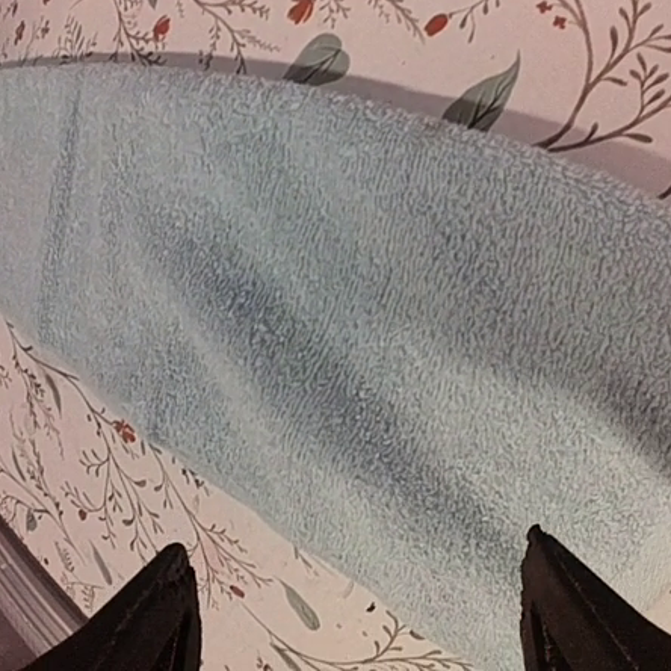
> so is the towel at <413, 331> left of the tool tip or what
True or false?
False
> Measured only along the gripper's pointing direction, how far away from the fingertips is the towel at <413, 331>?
0.066 meters
